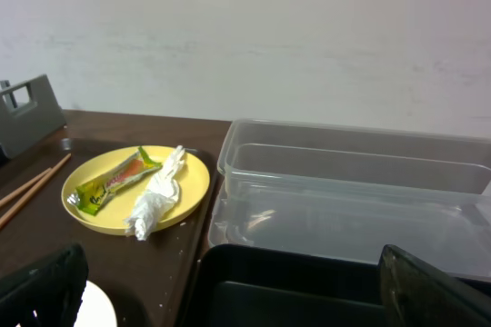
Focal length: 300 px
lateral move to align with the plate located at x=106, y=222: 14.2 centimeters left
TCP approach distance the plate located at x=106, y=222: 20.7 centimeters
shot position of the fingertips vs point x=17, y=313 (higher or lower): higher
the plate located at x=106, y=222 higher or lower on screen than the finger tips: higher
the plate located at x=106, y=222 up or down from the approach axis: down
